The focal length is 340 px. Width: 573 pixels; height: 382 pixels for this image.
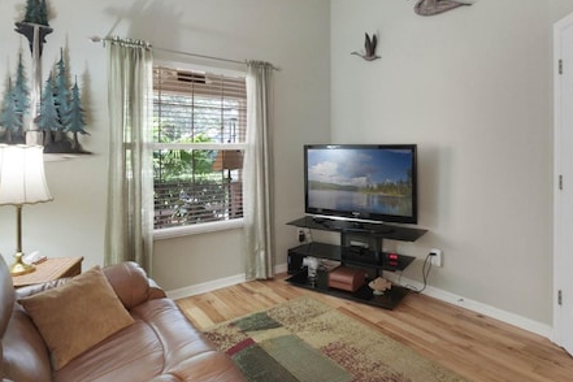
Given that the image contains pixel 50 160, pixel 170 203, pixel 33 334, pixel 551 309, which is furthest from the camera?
pixel 170 203

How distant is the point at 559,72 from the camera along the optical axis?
6.41ft

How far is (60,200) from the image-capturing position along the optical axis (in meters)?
2.73

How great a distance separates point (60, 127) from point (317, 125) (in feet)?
7.62

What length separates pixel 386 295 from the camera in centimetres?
295

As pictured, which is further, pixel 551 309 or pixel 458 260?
pixel 458 260

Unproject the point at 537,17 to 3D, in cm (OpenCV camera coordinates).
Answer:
(171, -118, 206)

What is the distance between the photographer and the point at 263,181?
343 centimetres

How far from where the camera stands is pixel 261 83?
333cm

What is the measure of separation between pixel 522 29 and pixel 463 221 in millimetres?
1506

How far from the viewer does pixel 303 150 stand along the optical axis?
12.0 ft

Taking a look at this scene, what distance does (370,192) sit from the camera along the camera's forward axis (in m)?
3.04

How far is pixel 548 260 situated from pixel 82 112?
11.6ft

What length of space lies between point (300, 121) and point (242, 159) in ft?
2.53

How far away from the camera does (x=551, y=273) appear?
7.21ft

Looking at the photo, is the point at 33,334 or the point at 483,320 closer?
the point at 33,334

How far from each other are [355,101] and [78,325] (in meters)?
2.93

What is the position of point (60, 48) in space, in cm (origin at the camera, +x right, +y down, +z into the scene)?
(-165, -107, 261)

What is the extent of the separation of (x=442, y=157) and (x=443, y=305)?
1227 mm

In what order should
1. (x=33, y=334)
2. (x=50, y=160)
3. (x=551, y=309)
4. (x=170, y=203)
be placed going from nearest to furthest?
(x=33, y=334)
(x=551, y=309)
(x=50, y=160)
(x=170, y=203)

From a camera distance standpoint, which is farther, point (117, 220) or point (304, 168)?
point (304, 168)

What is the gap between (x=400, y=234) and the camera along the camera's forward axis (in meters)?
2.86

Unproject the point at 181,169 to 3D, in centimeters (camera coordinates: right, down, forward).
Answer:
(-94, -21, 323)
